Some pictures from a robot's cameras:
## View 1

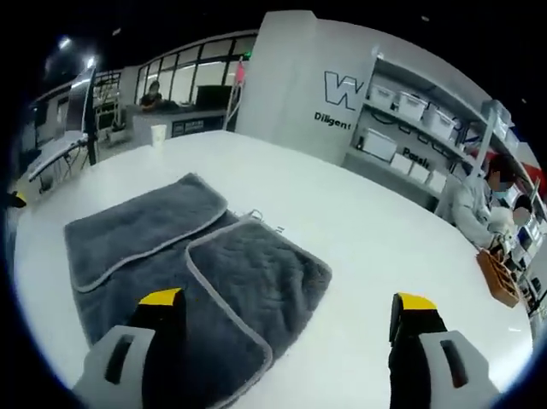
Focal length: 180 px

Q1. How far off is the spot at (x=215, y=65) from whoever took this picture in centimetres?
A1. 274.5 cm, roughly.

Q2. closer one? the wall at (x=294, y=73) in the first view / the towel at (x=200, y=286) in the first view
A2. Going with the towel.

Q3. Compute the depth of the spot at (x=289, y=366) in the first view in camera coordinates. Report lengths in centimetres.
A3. 14.2 cm.

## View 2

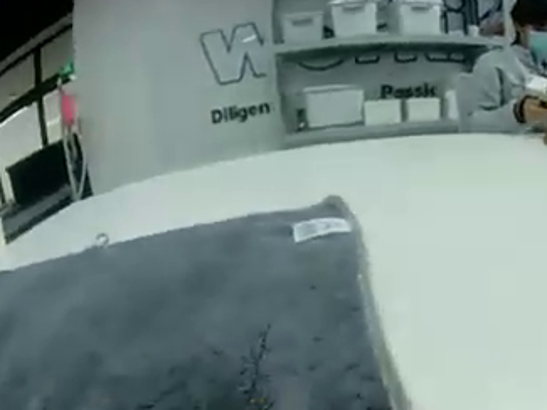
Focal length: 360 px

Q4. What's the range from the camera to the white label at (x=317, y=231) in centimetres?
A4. Maybe 32.7 cm.

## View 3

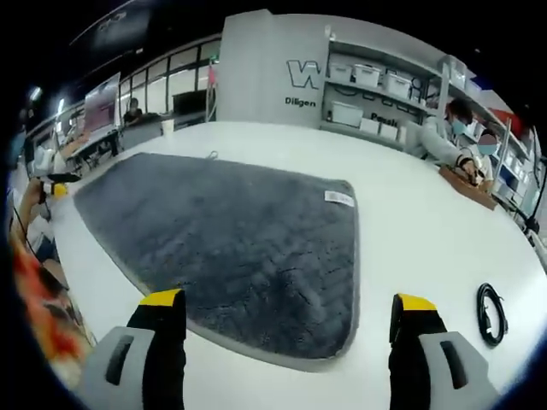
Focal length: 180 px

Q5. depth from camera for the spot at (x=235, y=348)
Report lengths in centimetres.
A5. Around 11.2 cm.

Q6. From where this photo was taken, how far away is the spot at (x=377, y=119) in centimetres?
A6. Around 214.8 cm.

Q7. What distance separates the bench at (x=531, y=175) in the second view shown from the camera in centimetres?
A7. Maybe 43.9 cm.

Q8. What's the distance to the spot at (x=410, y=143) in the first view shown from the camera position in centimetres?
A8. I'd say 182.9 cm.

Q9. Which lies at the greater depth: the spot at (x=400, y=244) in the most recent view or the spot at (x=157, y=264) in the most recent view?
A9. My answer is the spot at (x=400, y=244) in the most recent view.

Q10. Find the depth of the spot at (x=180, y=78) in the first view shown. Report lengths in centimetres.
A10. 318.0 cm or so.

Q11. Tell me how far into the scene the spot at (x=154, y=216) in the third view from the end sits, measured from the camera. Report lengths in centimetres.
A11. 25.2 cm or so.

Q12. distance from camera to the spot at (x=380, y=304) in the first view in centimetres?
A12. I'd estimate 23.0 cm.

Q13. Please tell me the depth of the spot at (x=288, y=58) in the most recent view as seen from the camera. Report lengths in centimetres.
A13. Maybe 195.5 cm.

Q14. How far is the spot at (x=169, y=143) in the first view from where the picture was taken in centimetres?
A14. Estimated at 62.1 cm.

